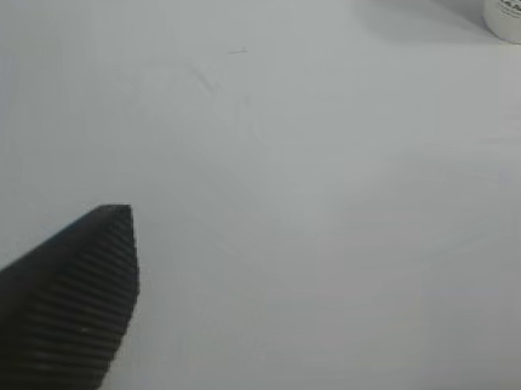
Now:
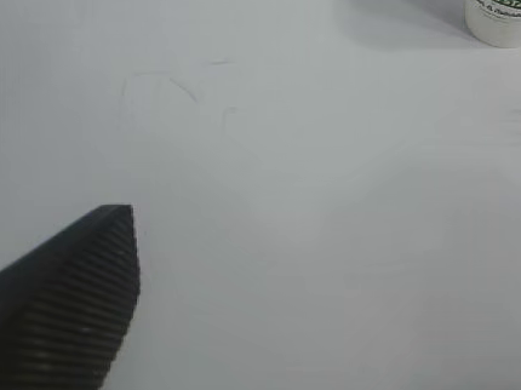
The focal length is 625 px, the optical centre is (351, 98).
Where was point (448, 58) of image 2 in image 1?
[466, 53]
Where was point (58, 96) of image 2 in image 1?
[79, 80]
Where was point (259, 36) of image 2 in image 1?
[278, 26]
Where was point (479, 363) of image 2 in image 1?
[487, 358]
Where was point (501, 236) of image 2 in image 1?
[513, 233]
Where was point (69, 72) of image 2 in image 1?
[90, 56]
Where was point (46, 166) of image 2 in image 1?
[65, 148]
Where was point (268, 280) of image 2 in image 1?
[280, 268]
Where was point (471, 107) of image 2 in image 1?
[488, 102]
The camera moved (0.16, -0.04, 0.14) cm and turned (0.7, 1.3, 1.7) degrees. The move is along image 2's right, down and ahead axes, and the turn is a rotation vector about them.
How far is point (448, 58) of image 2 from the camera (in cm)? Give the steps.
In image 1: (466, 53)
Lens distortion: small
Corrected for the turn = (466, 53) rotated by (-0.7, -1.3, -1.7) degrees = (450, 58)
Shift in x = 450 − 448 = 2 px, too small to triangulate
Depth by eye ≈ 47.7 cm
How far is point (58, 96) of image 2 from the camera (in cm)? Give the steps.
In image 1: (79, 80)
Lens distortion: small
Corrected for the turn = (79, 80) rotated by (-0.7, -1.3, -1.7) degrees = (62, 96)
Shift in x = 62 − 58 = 4 px, too small to triangulate
Depth by eye ≈ 46.5 cm
